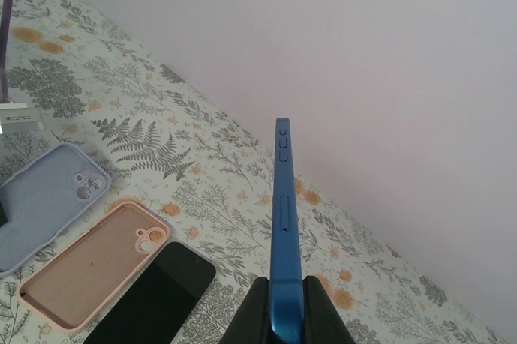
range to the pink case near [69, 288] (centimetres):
33.3
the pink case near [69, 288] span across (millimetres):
76
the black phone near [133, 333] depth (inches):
13.0
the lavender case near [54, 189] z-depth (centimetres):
37.5
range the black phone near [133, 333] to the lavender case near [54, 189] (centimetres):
19.3
